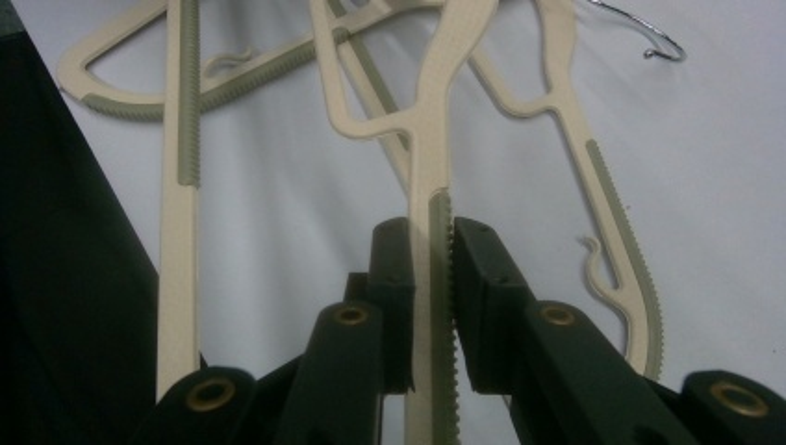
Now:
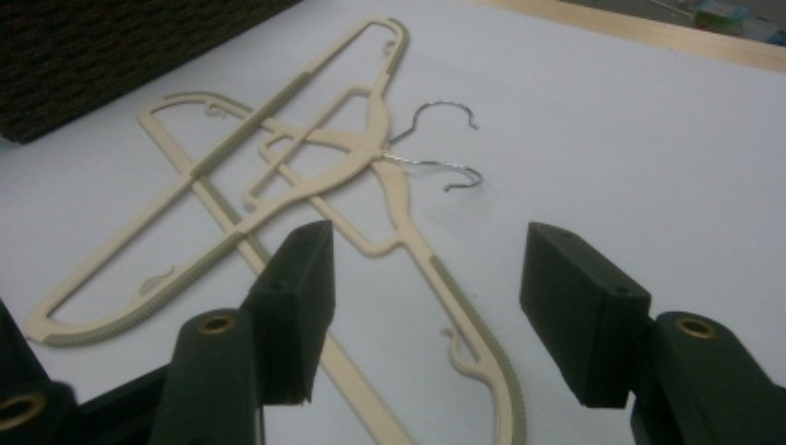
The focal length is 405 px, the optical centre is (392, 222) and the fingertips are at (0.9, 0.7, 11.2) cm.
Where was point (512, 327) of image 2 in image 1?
[669, 259]
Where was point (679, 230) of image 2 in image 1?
out of view
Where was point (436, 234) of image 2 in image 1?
[598, 112]
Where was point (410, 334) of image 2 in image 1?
[542, 231]
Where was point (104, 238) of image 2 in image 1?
out of view
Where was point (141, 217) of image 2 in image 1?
out of view
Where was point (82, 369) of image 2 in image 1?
[129, 148]
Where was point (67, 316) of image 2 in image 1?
[111, 74]
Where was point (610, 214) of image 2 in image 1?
out of view
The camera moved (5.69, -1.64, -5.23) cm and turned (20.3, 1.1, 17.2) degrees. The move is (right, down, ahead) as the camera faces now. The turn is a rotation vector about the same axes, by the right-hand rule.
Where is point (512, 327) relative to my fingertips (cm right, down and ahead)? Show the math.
Match in image 1: (669, 259)
Lens distortion: small
Without the rotation = (669, 259) rotated by (-20.3, -1.1, -17.2) degrees = (695, 320)
Shift in x = 695 - 512 = 183 px
Pixels from centre = 695 - 392 = 303 px
Depth = (focal length × move right - pixels from centre × move ahead) / shift = (405 × 5.69 - 303 × (-5.23)) / 183 = (2304.45 - (-1584.69)) / 183 = 3889.14 / 183 = 21.3 cm
Right of the camera = (x - centre x) × depth / focal length = (512 - 392) × 21.3 / 405 = 6.3 cm
Down from the camera = (y - centre y) × depth / focal length = (327 - 222) × 21.3 / 405 = 5.5 cm
Offset = (right, down, depth) - fingertips = (6.3, 5.5, 21.3) - (0.9, 0.7, 11.2) = (5.4, 4.8, 10.1) cm
Is that point where the fingertips would close? no
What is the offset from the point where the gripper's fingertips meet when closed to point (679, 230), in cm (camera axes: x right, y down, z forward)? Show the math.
Match in image 1: out of view, so can't triangulate
Depth by eye ≈ 24.0 cm
Right of the camera ≈ 17.2 cm
Down from the camera ≈ 0.5 cm
Offset = (right, down, depth) - fingertips = (17.2, 0.5, 24.0) - (0.9, 0.7, 11.2) = (16.3, -0.2, 12.8) cm
Is that point where the fingertips would close? no
